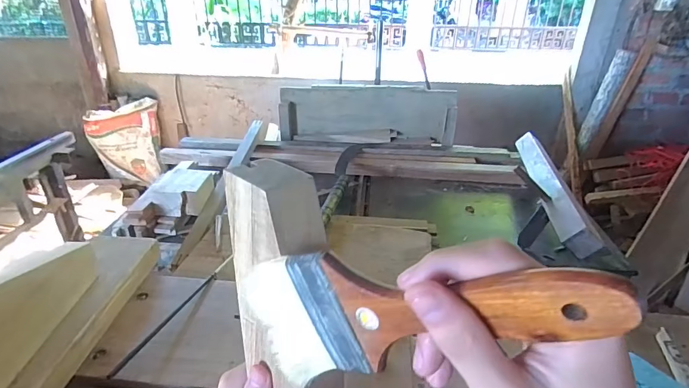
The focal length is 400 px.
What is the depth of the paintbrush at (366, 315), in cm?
19.0
